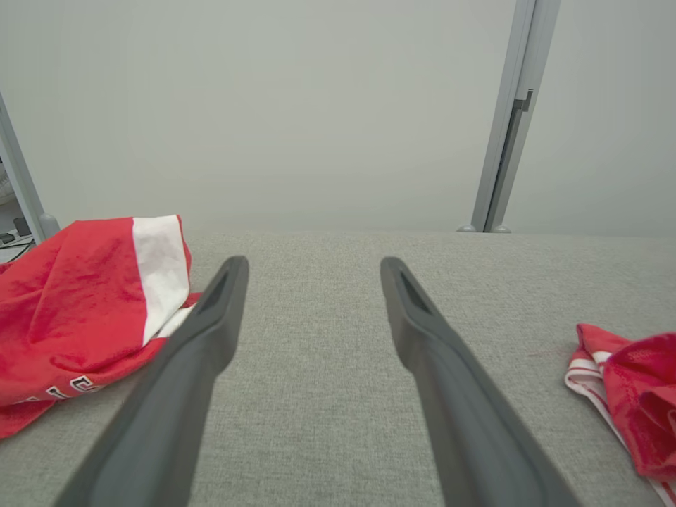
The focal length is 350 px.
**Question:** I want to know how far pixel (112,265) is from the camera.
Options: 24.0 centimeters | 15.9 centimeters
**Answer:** 24.0 centimeters

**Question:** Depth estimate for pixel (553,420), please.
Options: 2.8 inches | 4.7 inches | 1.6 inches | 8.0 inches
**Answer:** 8.0 inches

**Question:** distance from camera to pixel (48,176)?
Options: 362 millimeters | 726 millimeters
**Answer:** 726 millimeters

